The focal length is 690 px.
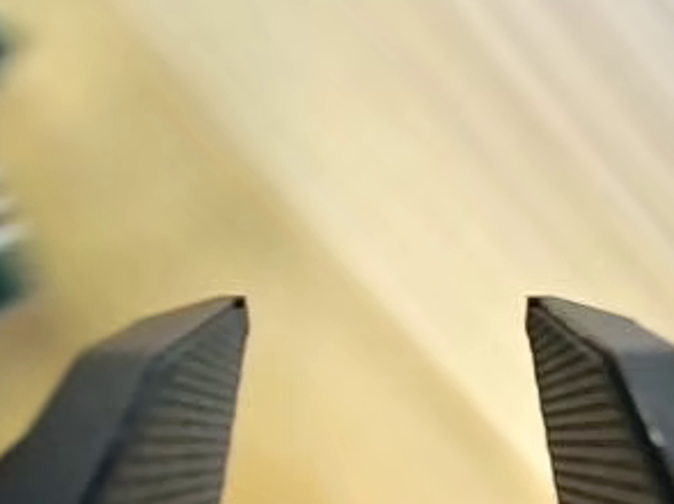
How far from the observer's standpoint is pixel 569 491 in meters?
0.084

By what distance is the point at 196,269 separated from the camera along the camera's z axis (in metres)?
0.149

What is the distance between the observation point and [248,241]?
6.35 inches

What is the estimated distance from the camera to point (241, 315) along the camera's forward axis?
0.096 meters

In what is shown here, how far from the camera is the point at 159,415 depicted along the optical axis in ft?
0.224

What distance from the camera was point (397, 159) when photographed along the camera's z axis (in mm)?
209

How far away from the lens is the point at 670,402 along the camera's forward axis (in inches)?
2.65
